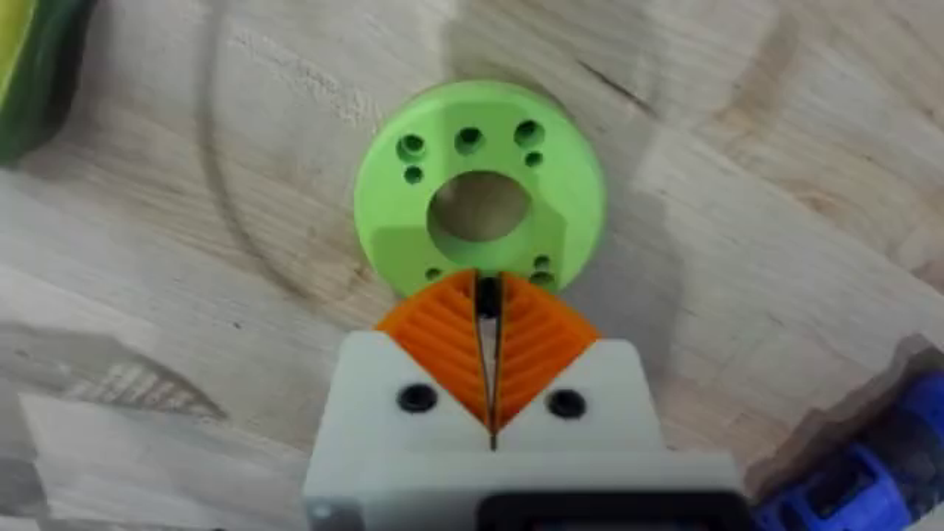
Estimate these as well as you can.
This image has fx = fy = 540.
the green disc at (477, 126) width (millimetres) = 84
